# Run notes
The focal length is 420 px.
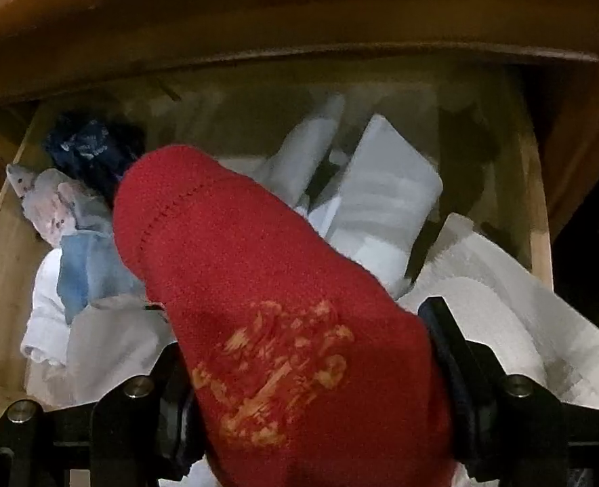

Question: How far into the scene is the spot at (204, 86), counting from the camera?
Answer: about 332 millimeters

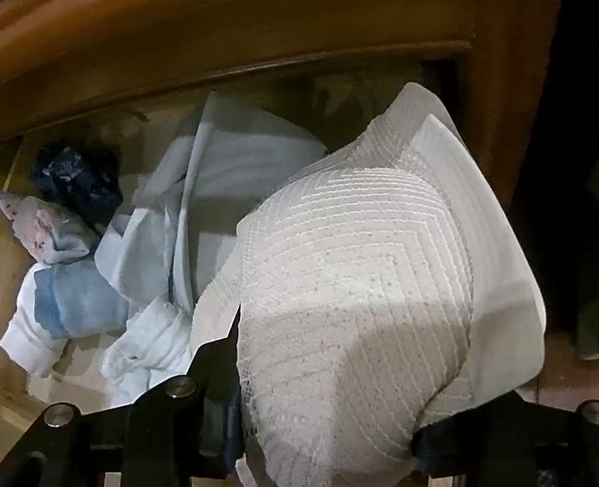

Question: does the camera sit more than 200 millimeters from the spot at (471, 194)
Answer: nope

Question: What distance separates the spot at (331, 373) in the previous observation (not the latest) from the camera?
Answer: about 78 millimeters

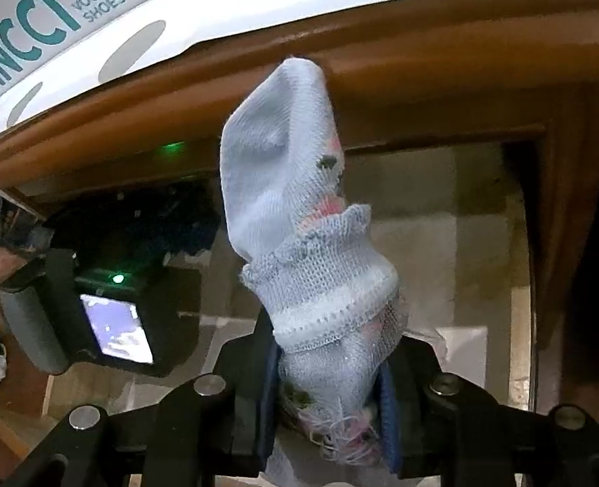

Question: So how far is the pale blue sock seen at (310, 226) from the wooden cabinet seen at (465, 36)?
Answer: about 56 millimeters

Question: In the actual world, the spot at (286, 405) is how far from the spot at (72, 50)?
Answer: about 206 millimeters

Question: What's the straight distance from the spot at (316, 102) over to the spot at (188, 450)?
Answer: about 80 millimeters

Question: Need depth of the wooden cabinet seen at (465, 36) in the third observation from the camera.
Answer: about 80 millimeters

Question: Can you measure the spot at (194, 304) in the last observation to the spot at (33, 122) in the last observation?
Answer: about 232 millimeters

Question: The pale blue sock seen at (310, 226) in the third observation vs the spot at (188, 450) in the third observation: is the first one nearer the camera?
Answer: nope

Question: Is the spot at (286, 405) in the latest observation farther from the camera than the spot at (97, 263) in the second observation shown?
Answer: nope

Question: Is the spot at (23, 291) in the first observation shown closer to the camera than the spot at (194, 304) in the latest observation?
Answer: yep

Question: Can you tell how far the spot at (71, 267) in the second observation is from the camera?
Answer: about 254 millimeters

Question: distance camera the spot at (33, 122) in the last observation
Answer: about 163 millimeters

